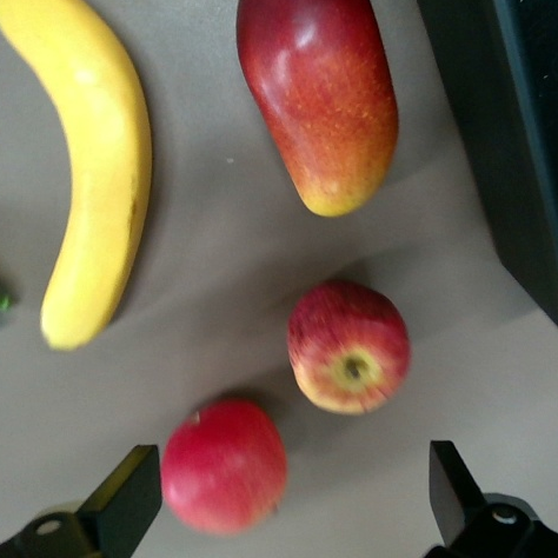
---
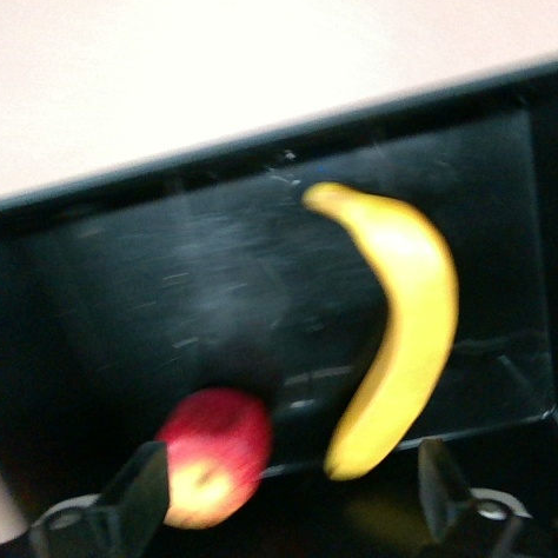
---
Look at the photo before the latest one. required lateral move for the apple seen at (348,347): Right
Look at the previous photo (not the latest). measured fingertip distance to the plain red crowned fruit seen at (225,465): 121 mm
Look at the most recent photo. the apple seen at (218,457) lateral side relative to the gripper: Left
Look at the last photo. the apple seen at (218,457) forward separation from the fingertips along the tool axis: 88 mm
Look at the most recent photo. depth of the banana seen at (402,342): 261 mm
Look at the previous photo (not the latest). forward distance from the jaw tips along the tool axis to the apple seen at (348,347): 77 mm
